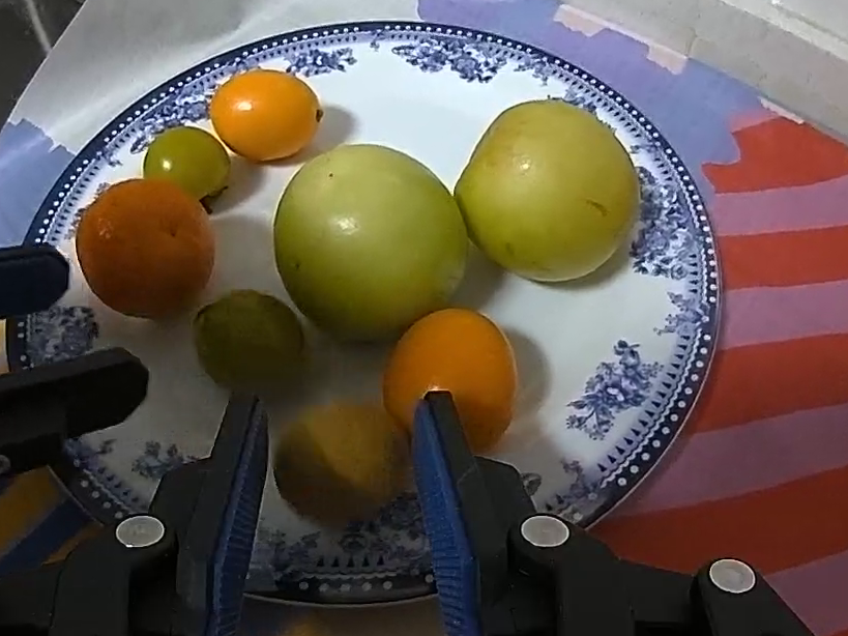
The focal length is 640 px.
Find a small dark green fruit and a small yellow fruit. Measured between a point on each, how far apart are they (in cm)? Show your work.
Small dark green fruit: at (249, 338), depth ~ 15.2 cm
Small yellow fruit: at (339, 459), depth ~ 13.2 cm
Difference in the image plane ~ 3.2 cm
Depth difference = 15.2 - 13.2 = 2.0 cm
Distance = sqrt(difference in the image plane**2 + depth difference**2) = sqrt(3.2**2 + 2.0**2) = 3.8 cm
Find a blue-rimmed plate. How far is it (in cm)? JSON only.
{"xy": [673, 355], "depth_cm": 14.7}
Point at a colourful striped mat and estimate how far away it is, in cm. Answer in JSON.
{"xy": [828, 272], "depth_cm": 16.5}
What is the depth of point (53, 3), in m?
0.426
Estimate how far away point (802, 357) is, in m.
0.149
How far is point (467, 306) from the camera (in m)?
0.176
